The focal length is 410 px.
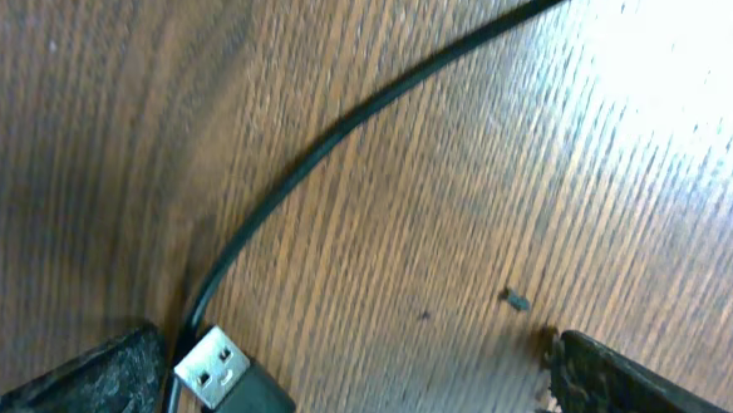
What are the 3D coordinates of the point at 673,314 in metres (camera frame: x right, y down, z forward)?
(0.070, 0.025, 0.094)

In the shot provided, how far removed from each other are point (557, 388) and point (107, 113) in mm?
115

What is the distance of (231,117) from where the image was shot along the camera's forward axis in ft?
0.27

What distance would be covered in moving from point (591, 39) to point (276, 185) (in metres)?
0.07

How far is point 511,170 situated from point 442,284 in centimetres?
2.9

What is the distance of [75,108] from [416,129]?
70 millimetres

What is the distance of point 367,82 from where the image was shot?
0.269ft

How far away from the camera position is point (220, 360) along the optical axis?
0.09 metres

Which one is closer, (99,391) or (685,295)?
(99,391)

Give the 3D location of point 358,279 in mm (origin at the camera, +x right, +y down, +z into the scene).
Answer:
(-2, 16, 90)

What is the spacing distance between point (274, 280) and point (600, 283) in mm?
73

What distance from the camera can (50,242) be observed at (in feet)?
0.29

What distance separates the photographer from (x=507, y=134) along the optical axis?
85mm

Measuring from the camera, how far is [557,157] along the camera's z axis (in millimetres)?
86

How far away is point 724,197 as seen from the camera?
8.8 cm

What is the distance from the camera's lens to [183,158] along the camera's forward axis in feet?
0.28

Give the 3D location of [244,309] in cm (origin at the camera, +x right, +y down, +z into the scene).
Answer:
(-2.7, 2.3, 9.1)

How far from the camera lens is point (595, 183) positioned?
0.286 feet

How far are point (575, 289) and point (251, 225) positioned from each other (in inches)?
2.87
